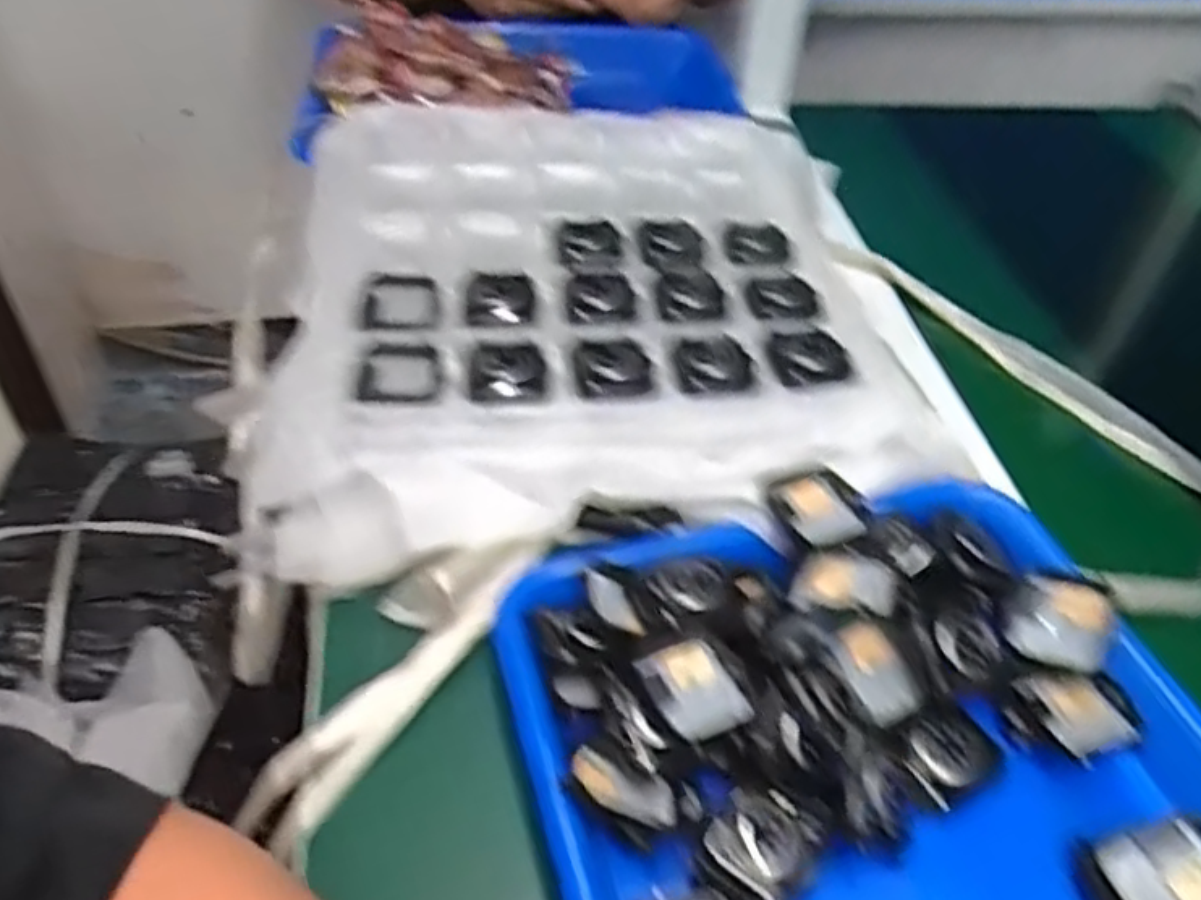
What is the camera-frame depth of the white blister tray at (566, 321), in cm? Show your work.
Edges: (245, 520), (924, 395)
Real size across the view ~ 38.8 cm
Size in the image = sqrt((924 - 245)**2 + (520 - 395)**2) = 690 px
Focal length ~ 950 px
Distance = focal length * real size / size in the image = 950 * 38.8 / 690 = 53.4 cm
